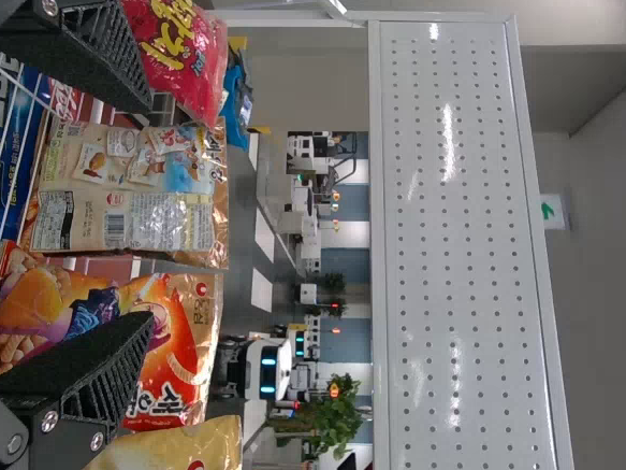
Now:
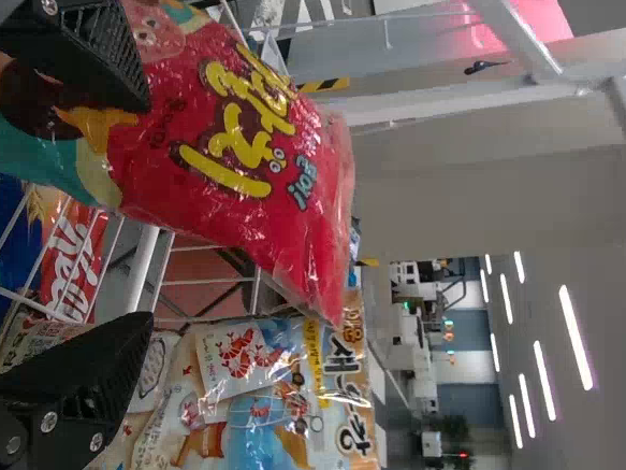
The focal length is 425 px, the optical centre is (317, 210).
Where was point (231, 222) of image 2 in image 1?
[165, 80]
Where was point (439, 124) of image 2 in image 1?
hidden
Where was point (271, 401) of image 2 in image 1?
[182, 156]
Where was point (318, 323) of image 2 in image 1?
[204, 129]
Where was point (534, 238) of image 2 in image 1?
hidden
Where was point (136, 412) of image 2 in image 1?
[126, 157]
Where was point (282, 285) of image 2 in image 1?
[187, 109]
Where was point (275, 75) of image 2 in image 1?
[184, 2]
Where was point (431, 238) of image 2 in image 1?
[317, 113]
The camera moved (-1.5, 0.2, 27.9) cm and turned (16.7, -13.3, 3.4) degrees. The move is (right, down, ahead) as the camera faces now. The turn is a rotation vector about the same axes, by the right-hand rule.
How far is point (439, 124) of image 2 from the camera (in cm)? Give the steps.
In image 1: hidden, so can't triangulate
Depth by eye ≈ 177.6 cm
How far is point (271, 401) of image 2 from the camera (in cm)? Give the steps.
In image 1: (182, 156)
Lens distortion: small
Without the rotation = (182, 156) rotated by (-16.7, 13.3, -3.4) degrees = (286, 286)
Parallax in y = 286 − 401 = -115 px
Pixels from centre = 286 − 210 = 76 px
Depth = (focal length × move down − pixels from centre × move ahead) ÷ parallax = (425 × 0.2 − 76 × 27.9) ÷ (-115) = (85 − 2120.4) ÷ (-115) = -2035.4 ÷ (-115) = 17.7 cm
